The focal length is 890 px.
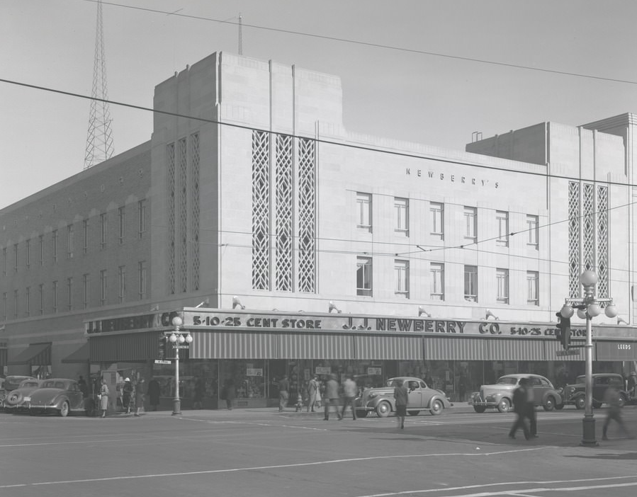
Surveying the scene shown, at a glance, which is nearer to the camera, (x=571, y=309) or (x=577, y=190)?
(x=571, y=309)

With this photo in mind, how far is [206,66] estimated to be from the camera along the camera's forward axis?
43.6 m

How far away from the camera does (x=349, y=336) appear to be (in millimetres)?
45080

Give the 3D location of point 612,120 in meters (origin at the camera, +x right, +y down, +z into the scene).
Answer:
(19.21, -8.36, 57.77)

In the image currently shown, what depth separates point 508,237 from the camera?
51610 mm

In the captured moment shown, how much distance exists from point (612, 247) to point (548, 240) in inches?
198

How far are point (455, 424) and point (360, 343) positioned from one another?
1458cm

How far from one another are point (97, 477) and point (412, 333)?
32567 millimetres

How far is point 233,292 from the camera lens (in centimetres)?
4195

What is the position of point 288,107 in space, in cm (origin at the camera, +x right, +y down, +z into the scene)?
(-148, -700, 4436)

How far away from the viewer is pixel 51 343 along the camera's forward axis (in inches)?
2364

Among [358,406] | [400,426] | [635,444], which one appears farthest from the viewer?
[358,406]

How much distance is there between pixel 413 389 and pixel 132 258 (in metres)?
20.1

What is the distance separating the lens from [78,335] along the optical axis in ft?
185

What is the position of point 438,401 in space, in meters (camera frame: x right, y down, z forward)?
(5.19, 6.62, 38.40)

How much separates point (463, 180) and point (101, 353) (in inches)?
871

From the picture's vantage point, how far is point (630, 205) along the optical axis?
5620 cm

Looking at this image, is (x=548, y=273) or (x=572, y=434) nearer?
(x=572, y=434)

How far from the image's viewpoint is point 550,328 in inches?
2048

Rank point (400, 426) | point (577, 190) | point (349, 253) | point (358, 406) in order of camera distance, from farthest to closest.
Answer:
point (577, 190)
point (349, 253)
point (358, 406)
point (400, 426)

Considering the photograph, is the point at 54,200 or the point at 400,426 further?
the point at 54,200

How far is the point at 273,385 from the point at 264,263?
6198 mm

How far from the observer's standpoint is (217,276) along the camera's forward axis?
41656 mm
